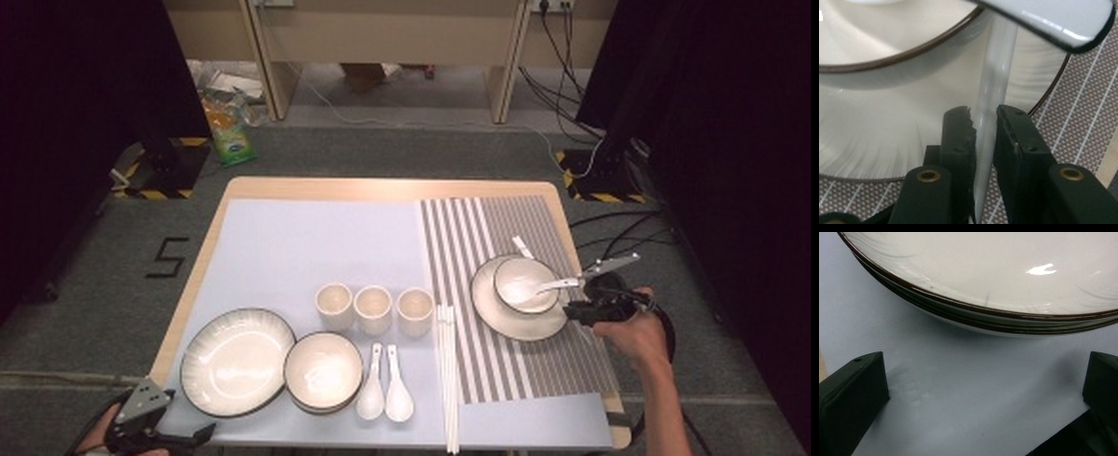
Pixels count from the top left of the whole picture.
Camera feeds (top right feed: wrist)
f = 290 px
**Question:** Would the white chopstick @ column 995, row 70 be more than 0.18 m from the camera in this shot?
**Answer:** No.

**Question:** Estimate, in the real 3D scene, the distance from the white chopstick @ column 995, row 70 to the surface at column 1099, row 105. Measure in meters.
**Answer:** 0.074

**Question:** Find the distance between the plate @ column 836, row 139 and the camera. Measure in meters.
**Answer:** 0.130

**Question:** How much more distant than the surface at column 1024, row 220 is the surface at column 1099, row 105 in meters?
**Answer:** 0.079

